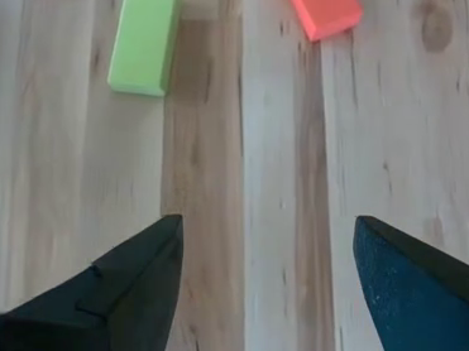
Which has fewer pixel columns between it and the image's right edge: the red bar at (315, 0) or the green bar at (142, 20)?
1) the red bar
2) the green bar

1

Should someone who says the green bar at (142, 20) appears right of the gripper in the wrist camera view be corrected?
1) no
2) yes

2

In standard image coordinates, is the x value of the red bar at (315, 0) greater than half the image width?
1) no
2) yes

2

